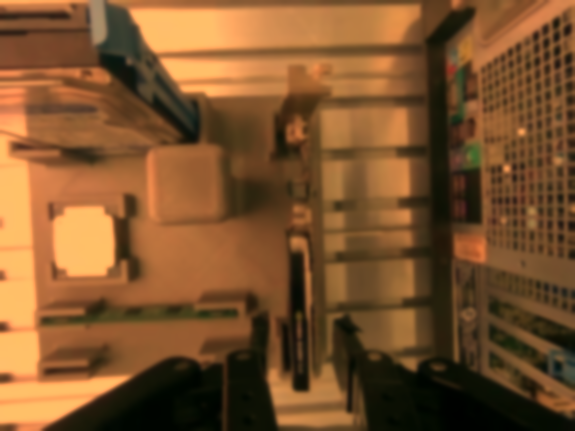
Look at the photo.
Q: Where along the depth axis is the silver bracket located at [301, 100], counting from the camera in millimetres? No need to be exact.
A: 155 mm
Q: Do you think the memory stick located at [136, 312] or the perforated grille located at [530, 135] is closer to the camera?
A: The perforated grille
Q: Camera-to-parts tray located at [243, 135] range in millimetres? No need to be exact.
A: 263 mm
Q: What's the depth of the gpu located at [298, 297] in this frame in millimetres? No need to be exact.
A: 192 mm
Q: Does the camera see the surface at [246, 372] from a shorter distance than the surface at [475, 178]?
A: Yes
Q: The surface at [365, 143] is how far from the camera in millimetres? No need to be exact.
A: 272 mm
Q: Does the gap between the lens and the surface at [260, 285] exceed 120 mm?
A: Yes
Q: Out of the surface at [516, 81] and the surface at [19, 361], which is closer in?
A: The surface at [516, 81]
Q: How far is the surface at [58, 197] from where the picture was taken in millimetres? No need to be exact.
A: 251 mm
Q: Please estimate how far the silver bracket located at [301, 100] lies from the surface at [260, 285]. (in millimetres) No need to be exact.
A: 155 mm
